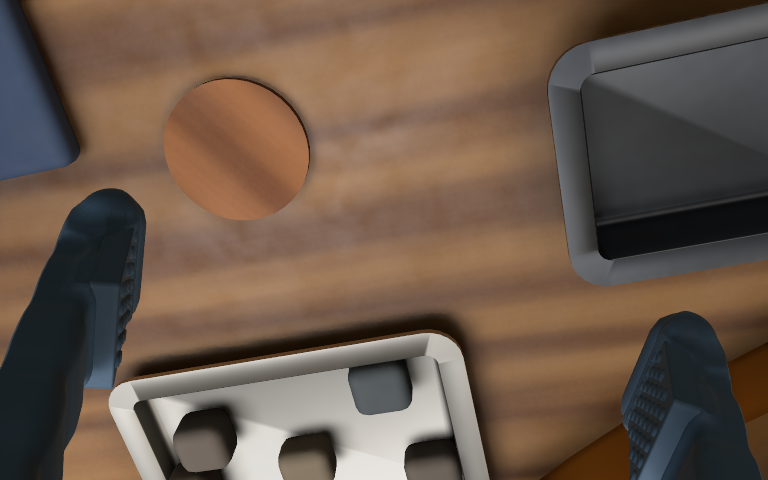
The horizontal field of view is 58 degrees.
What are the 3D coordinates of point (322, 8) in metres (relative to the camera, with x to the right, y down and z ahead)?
(-0.031, -0.117, 0.350)

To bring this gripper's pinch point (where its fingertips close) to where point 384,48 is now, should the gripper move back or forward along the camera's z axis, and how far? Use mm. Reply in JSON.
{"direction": "forward", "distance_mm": 181}

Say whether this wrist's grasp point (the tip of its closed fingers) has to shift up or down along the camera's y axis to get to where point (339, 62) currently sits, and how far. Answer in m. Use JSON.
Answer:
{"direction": "up", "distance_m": 0.109}

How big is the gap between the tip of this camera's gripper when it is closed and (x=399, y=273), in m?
0.234

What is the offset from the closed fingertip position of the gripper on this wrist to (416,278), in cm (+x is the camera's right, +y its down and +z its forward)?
(1.7, 0.6, 23.4)

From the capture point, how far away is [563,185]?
334 millimetres

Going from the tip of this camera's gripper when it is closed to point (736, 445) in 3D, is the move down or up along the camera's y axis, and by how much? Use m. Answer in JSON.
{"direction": "down", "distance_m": 0.023}

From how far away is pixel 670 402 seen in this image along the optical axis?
140 mm

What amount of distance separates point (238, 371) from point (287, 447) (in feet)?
0.209

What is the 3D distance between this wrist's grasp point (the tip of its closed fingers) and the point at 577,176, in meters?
0.186

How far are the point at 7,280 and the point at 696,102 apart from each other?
41.0 centimetres

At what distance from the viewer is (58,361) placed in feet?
0.369

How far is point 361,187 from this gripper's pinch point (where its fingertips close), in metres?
0.218

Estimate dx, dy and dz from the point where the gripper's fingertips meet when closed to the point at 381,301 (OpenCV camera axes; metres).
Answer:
(-0.004, 0.021, 0.242)

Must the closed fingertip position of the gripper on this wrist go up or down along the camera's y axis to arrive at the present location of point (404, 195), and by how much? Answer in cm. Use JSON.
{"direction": "up", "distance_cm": 4.2}

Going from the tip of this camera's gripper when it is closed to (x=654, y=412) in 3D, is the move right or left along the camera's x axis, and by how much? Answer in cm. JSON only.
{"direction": "right", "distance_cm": 5.5}

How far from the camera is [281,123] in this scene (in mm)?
371

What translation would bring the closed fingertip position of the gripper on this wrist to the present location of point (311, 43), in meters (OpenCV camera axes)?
(-0.040, -0.118, 0.182)

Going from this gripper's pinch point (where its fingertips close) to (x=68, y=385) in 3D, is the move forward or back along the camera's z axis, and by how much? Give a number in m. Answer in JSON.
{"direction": "back", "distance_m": 0.062}

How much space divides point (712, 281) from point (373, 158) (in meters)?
0.208
